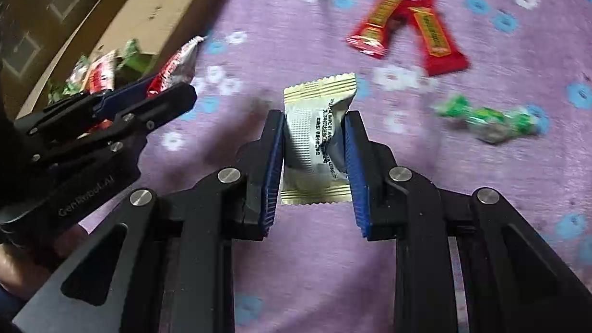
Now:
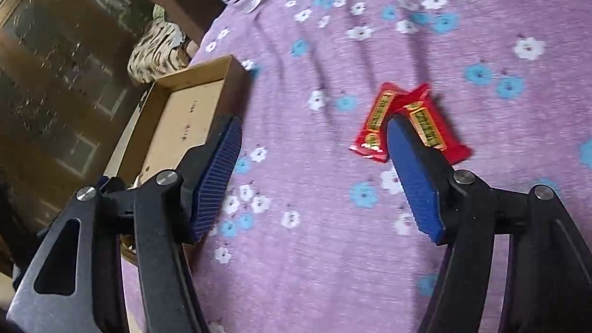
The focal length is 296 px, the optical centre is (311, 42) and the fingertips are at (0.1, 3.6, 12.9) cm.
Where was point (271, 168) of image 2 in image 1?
[249, 51]
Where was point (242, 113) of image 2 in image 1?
out of view
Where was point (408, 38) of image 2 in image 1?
out of view
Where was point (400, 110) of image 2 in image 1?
[404, 12]
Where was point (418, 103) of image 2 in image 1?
[423, 8]
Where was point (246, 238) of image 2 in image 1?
[206, 122]
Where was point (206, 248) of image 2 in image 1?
[155, 133]
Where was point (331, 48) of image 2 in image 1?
out of view
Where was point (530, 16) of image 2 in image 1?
out of view
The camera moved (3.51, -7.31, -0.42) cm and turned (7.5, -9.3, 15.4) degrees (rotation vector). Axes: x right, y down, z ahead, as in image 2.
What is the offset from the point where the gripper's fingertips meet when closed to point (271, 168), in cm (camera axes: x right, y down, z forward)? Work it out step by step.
Match in image 1: (249, 51)
Lens distortion: too large to triangulate
Depth by eye: about 27.4 cm
Right of the camera: about -4.0 cm
Down from the camera: about 12.5 cm
From the fingertips = (right, down, depth) - fingertips = (-4.0, 12.5, 27.4) - (0.1, 3.6, 12.9) = (-4.1, 8.9, 14.5) cm
Is that point where the fingertips would close? no
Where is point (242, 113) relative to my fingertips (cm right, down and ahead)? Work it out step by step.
Match in image 1: out of view, so can't triangulate
Depth by eye: about 35.9 cm
Right of the camera: about -8.8 cm
Down from the camera: about 8.9 cm
From the fingertips = (right, down, depth) - fingertips = (-8.8, 8.9, 35.9) - (0.1, 3.6, 12.9) = (-8.9, 5.3, 23.0) cm
Is that point where the fingertips would close? no
